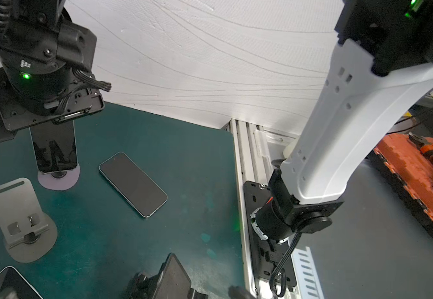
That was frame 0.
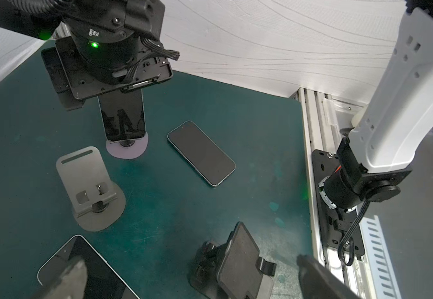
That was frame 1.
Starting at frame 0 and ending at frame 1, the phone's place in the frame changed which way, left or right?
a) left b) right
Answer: b
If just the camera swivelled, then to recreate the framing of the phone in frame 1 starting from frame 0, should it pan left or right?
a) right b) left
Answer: b
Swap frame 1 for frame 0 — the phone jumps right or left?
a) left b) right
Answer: a
